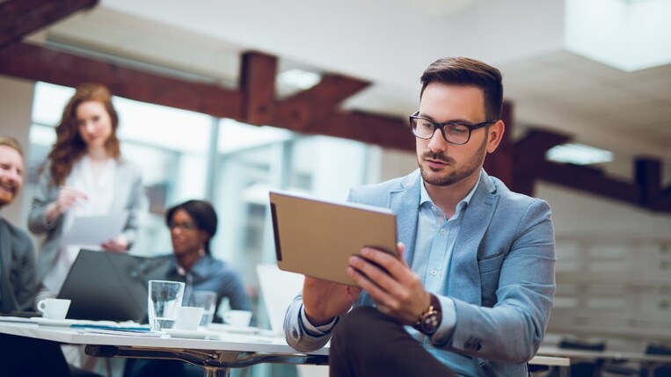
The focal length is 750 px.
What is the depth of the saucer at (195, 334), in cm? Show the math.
Edges: (165, 333), (218, 335)
Real span: about 12.4 cm
Span in the image = sqrt((218 - 165)^2 + (335 - 333)^2) = 53 px
Distance = focal length * real span / span in the image = 750 * 12.4 / 53 = 175.5 cm
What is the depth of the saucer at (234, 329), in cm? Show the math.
Edges: (208, 326), (260, 331)
Real span: about 16.6 cm
Span in the image = sqrt((260 - 208)^2 + (331 - 326)^2) = 52 px
Distance = focal length * real span / span in the image = 750 * 16.6 / 52 = 239.4 cm
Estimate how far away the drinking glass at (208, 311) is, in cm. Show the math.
Edges: (203, 290), (203, 326)
Real span: about 10.7 cm
Span in the image = 326 - 290 = 36 px
Distance = focal length * real span / span in the image = 750 * 10.7 / 36 = 222.9 cm
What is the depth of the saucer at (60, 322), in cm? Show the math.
Edges: (30, 320), (83, 323)
Real span: about 12.8 cm
Span in the image = sqrt((83 - 30)^2 + (323 - 320)^2) = 53 px
Distance = focal length * real span / span in the image = 750 * 12.8 / 53 = 181.1 cm
